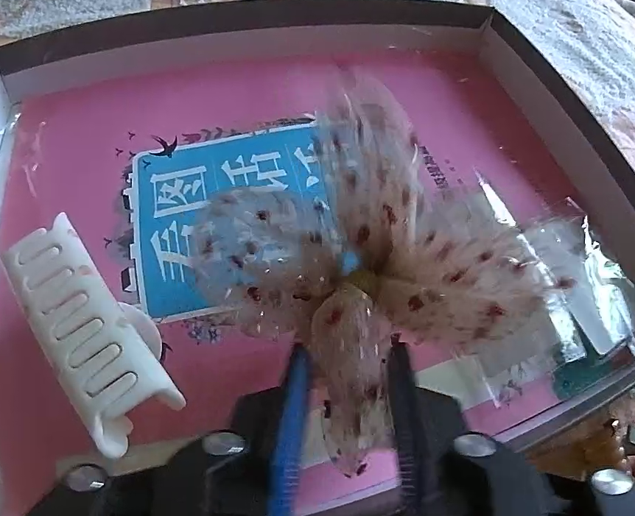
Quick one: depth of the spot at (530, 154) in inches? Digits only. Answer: 8.8
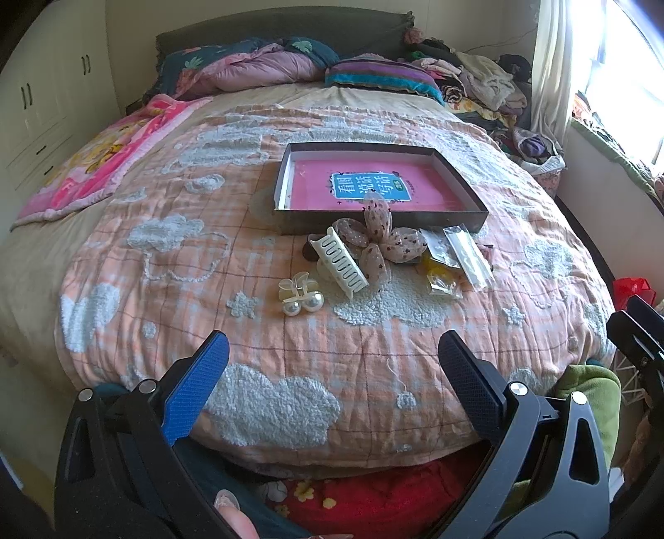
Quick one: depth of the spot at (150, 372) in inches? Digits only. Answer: 8.2
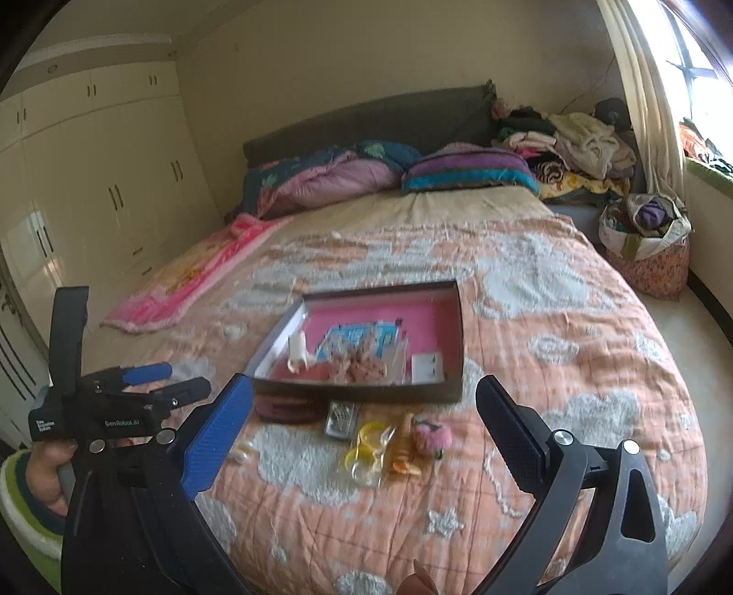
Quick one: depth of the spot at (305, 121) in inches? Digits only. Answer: 78.3
